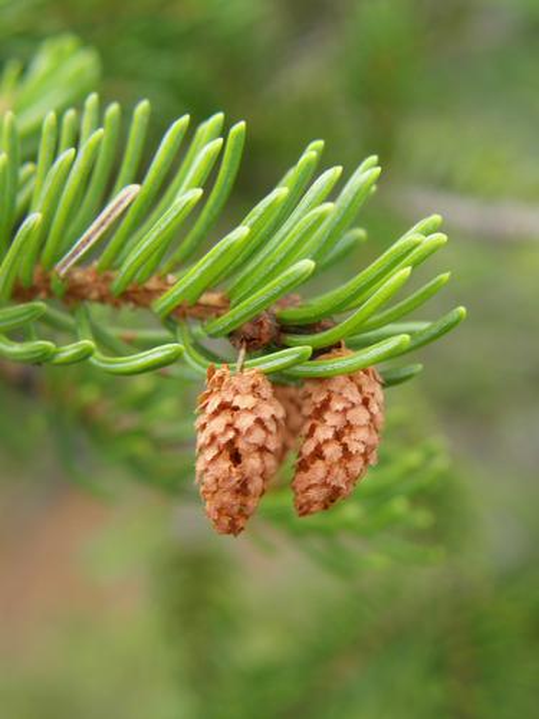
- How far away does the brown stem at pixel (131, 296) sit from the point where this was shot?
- around 144 millimeters
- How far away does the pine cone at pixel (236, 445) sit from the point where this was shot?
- around 124 millimeters
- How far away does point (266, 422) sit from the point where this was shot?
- around 125 millimeters
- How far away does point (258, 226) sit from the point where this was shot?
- around 128 millimeters
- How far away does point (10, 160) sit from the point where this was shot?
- around 140 millimeters
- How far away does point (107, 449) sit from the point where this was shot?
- around 185 millimeters
